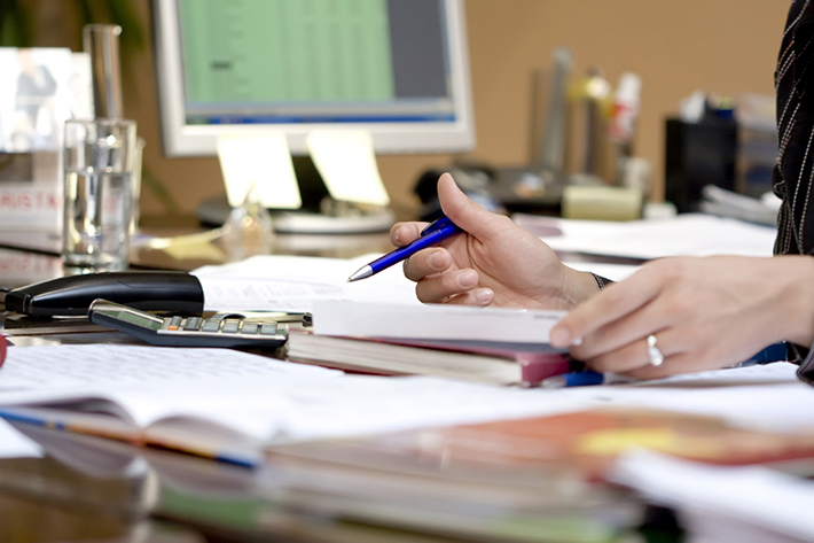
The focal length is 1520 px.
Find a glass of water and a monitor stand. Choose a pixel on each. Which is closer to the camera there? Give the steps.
Glass of water: at (98, 194), depth ~ 141.8 cm
Monitor stand: at (312, 209), depth ~ 194.2 cm
Depths: 141.8 < 194.2
Closer to the camera: glass of water
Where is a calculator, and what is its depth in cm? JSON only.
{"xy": [190, 328], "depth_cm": 105.9}
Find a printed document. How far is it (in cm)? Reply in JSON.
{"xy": [296, 282], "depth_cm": 124.5}
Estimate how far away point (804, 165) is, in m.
1.241
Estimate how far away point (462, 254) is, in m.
1.189
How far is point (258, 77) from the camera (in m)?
1.829
